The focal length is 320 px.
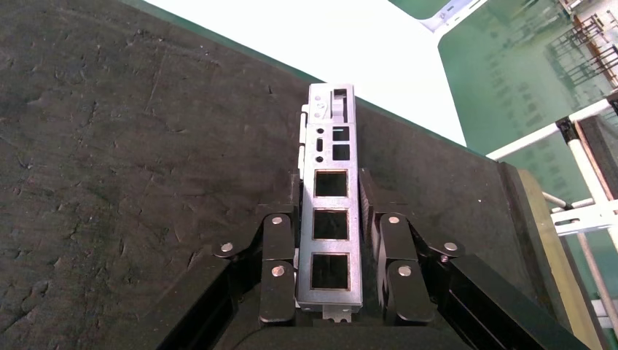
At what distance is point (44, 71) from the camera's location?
0.15m

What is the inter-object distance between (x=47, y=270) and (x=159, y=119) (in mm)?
88

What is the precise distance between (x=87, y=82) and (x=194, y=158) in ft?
0.21

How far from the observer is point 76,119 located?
0.506ft

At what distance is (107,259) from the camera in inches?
5.63

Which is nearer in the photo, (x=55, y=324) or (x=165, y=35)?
(x=55, y=324)

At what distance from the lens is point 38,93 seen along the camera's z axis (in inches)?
5.87

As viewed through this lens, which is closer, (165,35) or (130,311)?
(130,311)

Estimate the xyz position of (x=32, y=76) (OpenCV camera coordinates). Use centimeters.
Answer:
(-13.2, -4.9, 15.0)

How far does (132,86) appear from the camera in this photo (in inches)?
6.85

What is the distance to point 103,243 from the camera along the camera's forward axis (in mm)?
144

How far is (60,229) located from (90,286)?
0.092ft

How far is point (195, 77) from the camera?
198 millimetres

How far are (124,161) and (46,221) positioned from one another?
0.135 feet

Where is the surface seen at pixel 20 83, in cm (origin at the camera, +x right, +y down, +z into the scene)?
(-13.5, -4.4, 14.6)

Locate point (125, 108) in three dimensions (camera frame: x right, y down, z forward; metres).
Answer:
(-0.098, -0.038, 0.168)

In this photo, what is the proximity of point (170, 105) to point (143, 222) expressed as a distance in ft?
0.23

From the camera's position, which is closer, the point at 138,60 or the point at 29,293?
the point at 29,293

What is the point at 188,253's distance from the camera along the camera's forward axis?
6.34 inches

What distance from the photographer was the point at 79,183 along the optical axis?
14.6 centimetres

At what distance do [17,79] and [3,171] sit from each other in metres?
0.05
